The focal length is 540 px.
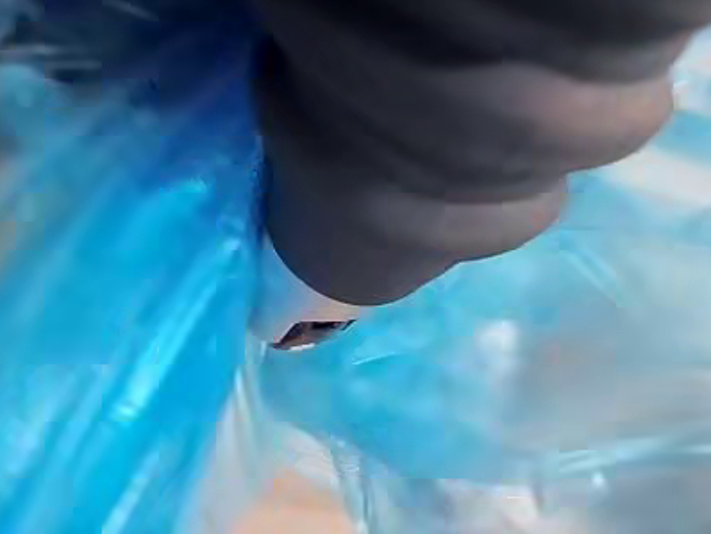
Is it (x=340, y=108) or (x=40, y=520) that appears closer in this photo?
(x=340, y=108)

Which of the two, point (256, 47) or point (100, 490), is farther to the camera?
point (100, 490)

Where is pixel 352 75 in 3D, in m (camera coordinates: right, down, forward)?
(-0.001, -0.027, 0.076)

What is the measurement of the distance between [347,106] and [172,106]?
0.189 ft

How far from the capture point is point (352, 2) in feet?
0.231

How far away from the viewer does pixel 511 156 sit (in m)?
0.079

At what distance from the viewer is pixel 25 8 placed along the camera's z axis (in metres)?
0.107

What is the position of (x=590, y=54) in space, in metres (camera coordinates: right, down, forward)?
(0.051, -0.047, 0.124)

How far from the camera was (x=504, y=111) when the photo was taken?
7.4cm

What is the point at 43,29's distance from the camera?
0.107 meters

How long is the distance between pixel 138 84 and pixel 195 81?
0.014 metres

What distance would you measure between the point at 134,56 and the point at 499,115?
8.5 centimetres

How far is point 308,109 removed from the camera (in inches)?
3.32

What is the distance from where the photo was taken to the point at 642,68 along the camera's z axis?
0.348 feet

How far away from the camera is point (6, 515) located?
119 millimetres

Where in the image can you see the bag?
(24, 381)

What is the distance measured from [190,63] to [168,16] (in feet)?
0.039
